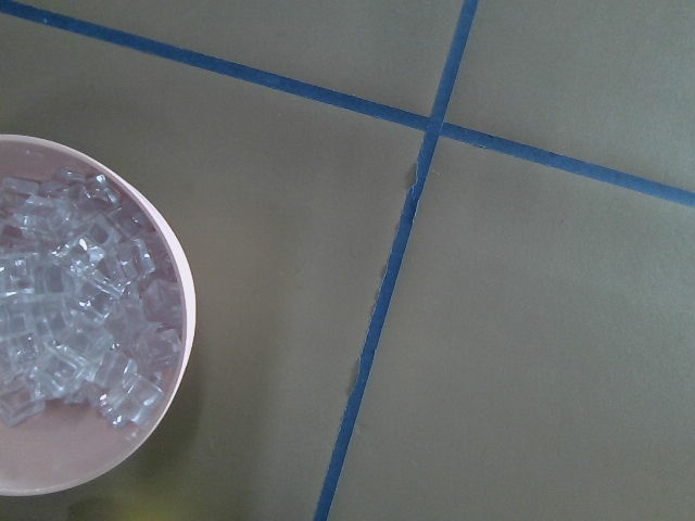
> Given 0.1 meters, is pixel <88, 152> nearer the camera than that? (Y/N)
N
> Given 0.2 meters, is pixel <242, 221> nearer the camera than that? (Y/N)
N
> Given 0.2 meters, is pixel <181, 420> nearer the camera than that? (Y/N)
N
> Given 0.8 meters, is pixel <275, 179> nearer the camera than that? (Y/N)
Y
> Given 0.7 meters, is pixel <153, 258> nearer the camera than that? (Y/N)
Y
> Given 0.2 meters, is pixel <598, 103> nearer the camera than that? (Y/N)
N
